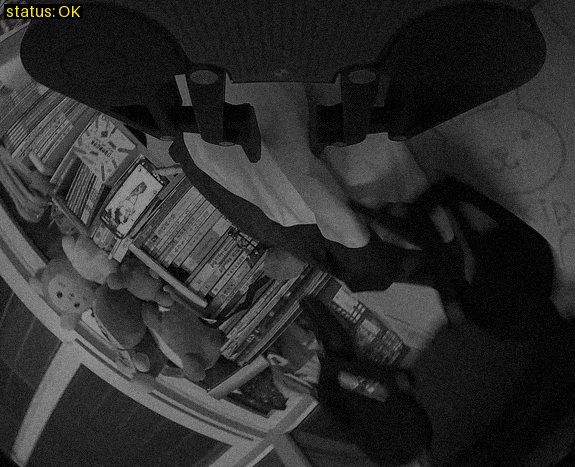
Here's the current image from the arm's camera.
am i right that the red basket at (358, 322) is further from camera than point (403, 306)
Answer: yes
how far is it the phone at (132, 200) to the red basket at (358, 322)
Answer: 569 millimeters
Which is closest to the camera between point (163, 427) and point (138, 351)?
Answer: point (138, 351)
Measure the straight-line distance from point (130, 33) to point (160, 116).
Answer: 37 millimeters
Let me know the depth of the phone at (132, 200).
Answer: 473 millimeters
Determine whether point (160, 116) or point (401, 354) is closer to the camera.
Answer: point (160, 116)
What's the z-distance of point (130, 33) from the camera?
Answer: 36 millimeters
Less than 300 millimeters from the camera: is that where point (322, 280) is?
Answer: no
